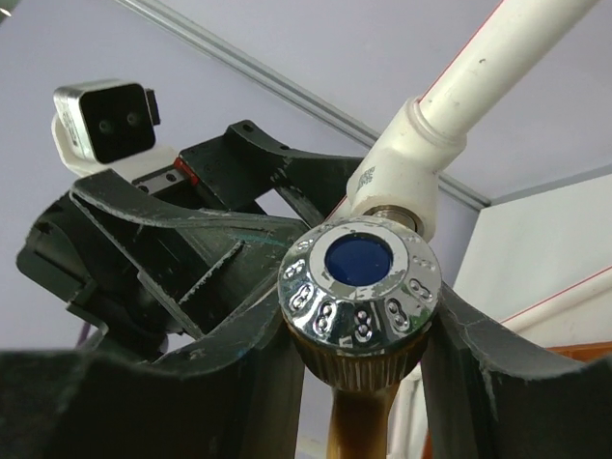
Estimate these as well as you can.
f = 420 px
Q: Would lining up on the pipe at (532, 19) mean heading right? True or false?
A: True.
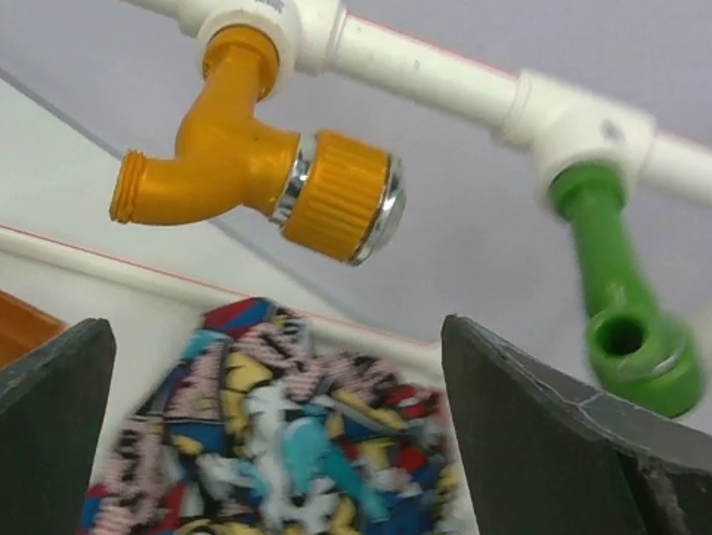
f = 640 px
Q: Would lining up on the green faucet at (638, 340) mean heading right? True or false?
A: True.
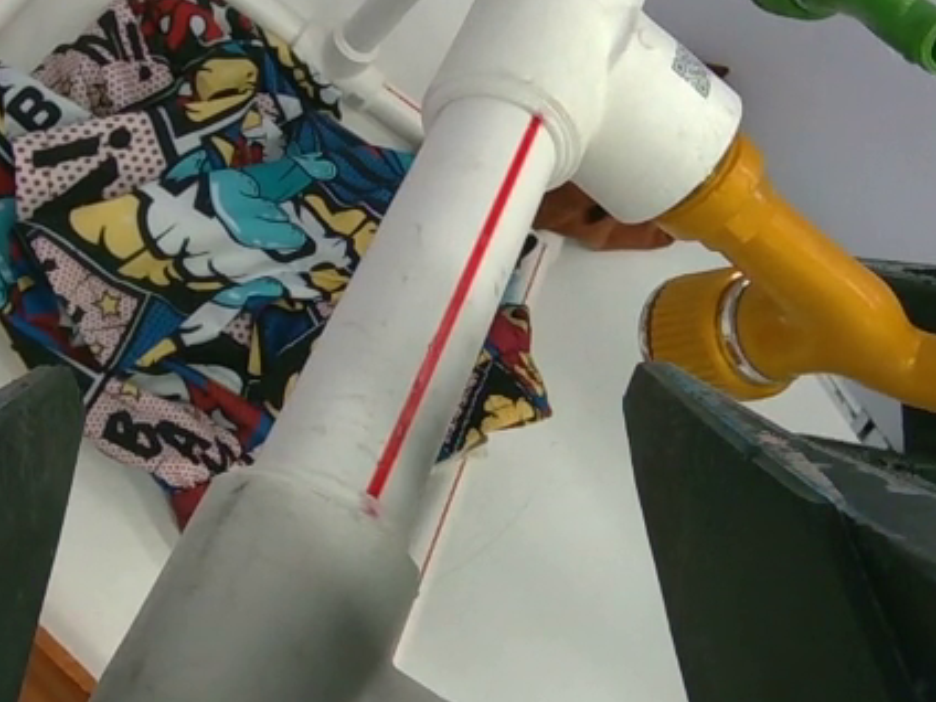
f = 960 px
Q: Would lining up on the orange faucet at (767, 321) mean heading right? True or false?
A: True.
